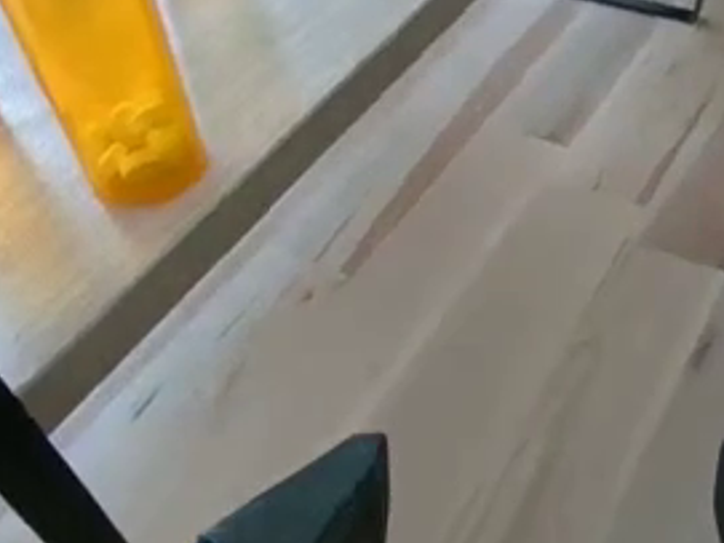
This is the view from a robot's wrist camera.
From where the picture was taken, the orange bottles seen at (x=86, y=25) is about 15.6 cm away.
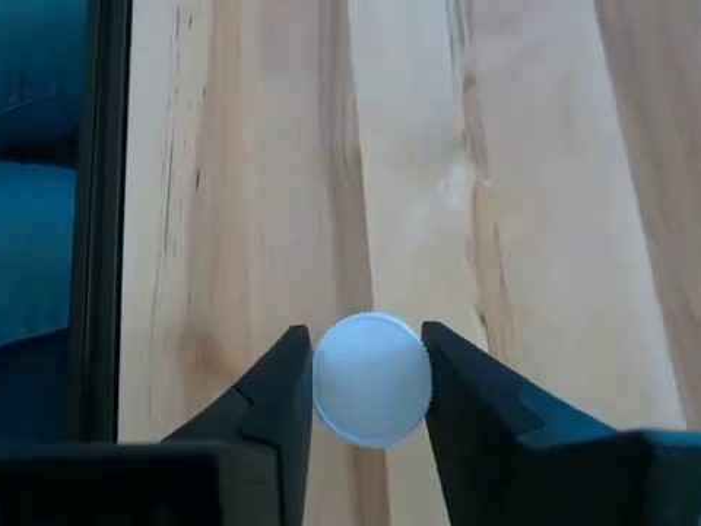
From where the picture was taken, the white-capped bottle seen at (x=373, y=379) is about 9.2 cm away.
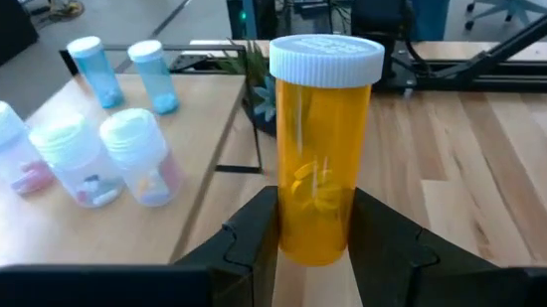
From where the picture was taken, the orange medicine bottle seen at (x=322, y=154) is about 8.3 cm away.
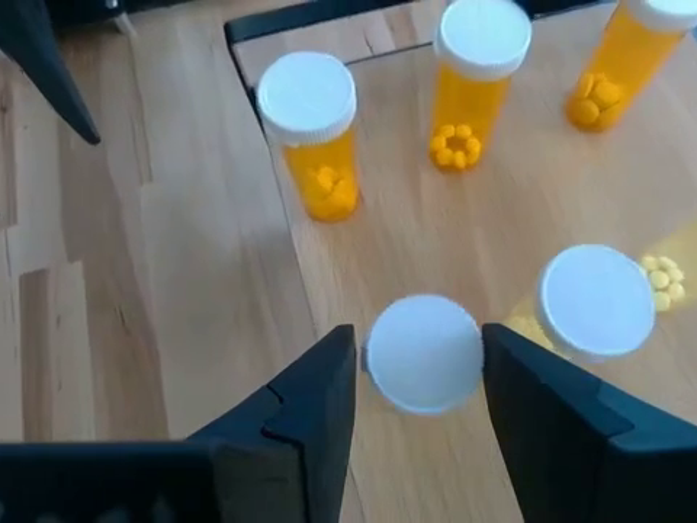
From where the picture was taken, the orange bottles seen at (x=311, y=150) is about 13.2 cm away.
